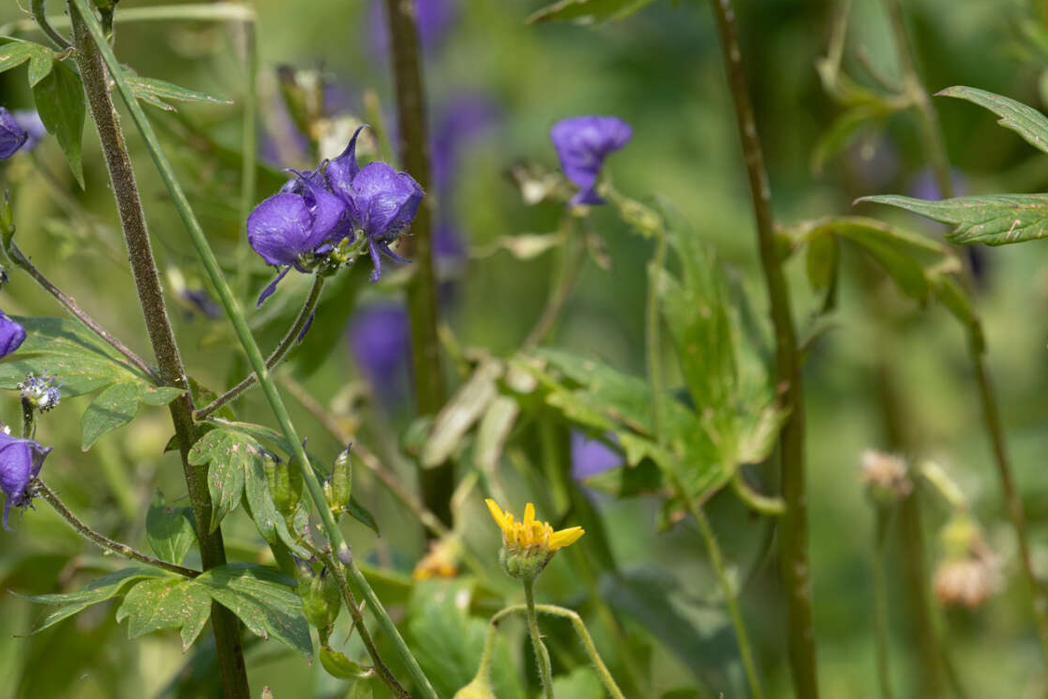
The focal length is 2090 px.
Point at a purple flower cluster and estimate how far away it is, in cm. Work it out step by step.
Pixel: (334, 216)
Edge pixels: (252, 247), (419, 184)
Apparent size = √((419 − 252)² + (247 − 184)²) = 178 px
Physical size ≈ 3.1 cm
Depth = focal length × physical size / apparent size = 2090 × 3.1 / 178 = 36.4 cm
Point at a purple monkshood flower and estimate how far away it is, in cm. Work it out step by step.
Pixel: (374, 199)
Edge pixels: (345, 146), (405, 262)
Apparent size = √((405 − 345)² + (262 − 146)²) = 131 px
Physical size ≈ 2.3 cm
Depth = focal length × physical size / apparent size = 2090 × 2.3 / 131 = 36.7 cm
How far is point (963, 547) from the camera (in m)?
0.498
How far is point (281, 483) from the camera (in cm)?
35.8
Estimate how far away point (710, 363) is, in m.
0.445
